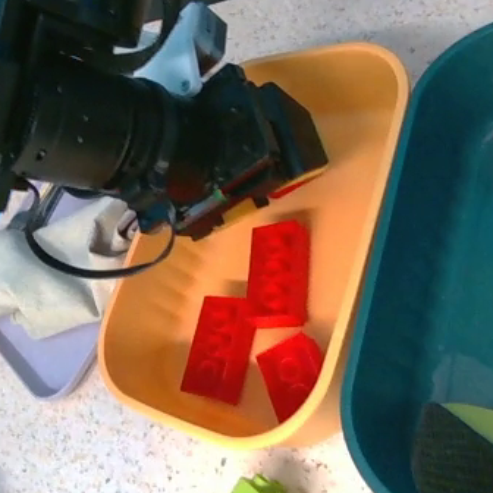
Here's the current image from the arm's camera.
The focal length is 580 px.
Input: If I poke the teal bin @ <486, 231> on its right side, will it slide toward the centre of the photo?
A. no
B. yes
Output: B.
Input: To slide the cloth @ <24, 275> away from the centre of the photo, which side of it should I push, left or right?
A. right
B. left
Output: A.
